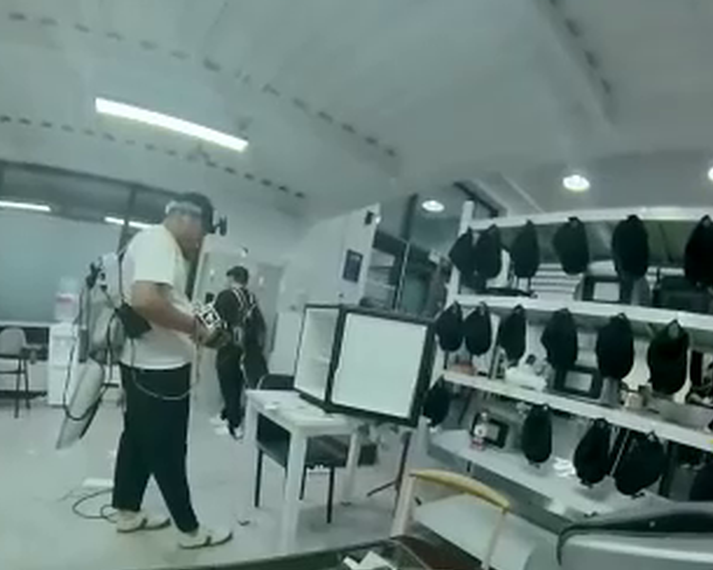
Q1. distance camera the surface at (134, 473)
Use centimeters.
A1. Estimated at 138.1cm.

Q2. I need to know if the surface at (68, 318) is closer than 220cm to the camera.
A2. Nope

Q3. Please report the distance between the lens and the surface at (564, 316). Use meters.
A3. Looks like 1.322m.

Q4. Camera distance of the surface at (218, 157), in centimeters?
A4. Around 401.3cm.

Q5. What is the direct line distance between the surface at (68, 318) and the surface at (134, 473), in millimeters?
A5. Close to 2594mm.

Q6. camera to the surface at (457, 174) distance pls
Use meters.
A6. 3.293m from the camera.

